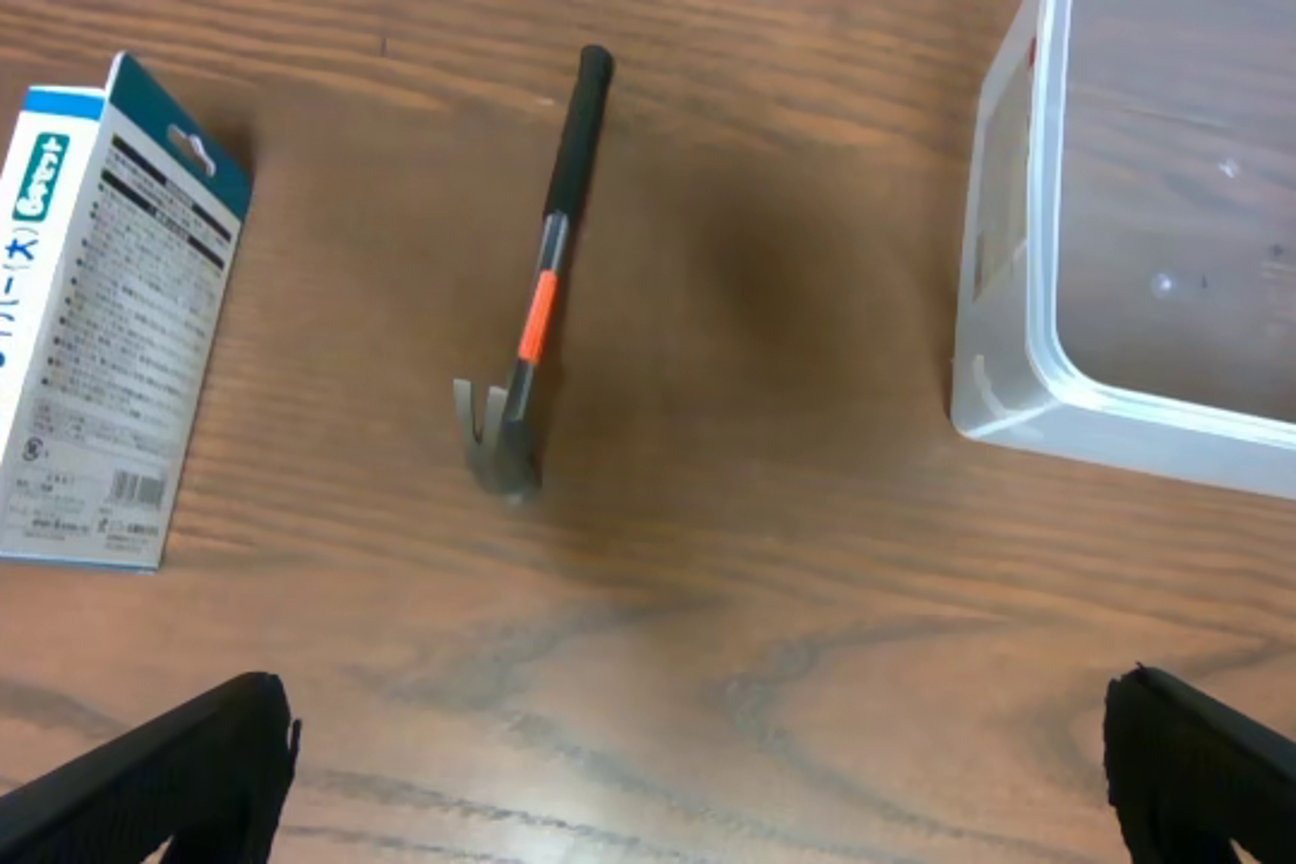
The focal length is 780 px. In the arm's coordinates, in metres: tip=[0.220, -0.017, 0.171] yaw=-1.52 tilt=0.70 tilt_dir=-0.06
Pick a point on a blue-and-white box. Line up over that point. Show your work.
Blue-and-white box: pixel (82, 327)
Going straight down, the gripper lands at: (670, 655)
Error right in the picture ≈ -0.173 m
Error up in the picture ≈ 0.092 m
Picture right, in the arm's axes = (cos(yaw), sin(yaw)) = (cos(-1.52), sin(-1.52)) = (0.051, -0.999)
Picture up, in the arm's axes = (-sin(yaw), cos(yaw)) = (0.999, 0.051)
Move = error right · picture right + error up · picture up = -0.173 · (0.051, -0.999) + 0.092 · (0.999, 0.051) = (0.083, 0.178) m
Target = tip + move = (0.220, -0.017) + (0.083, 0.178) = (0.303, 0.161) m
Length of the move = √(0.083² + 0.178²) = 0.196 m
Lined up already (within 0.02 m)? 0.196 ≥ 0.02, so no
